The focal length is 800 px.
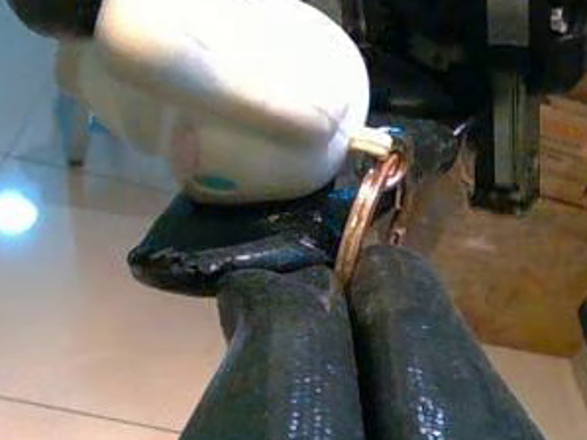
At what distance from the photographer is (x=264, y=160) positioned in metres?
0.094

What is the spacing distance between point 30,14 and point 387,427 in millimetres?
56

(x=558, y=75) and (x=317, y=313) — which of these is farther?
(x=558, y=75)

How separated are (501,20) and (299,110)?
6.3cm

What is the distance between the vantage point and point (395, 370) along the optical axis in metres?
0.072

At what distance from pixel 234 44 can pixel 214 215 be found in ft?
0.103

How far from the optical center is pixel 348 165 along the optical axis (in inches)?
4.44

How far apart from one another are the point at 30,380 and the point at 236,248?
103.9 centimetres

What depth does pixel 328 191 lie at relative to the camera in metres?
0.110

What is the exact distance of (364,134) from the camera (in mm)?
105

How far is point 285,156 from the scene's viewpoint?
93mm

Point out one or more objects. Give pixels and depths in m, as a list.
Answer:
- white figurine charm (224, 97): 0.087 m

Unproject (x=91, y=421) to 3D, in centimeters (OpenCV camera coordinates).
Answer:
(-26.9, 26.6, 104.5)

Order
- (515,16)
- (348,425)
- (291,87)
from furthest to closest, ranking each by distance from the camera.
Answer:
(515,16)
(291,87)
(348,425)

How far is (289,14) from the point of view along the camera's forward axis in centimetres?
9.2

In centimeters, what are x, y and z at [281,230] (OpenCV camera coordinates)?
(-0.2, 0.1, 10.8)

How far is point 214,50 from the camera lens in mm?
84
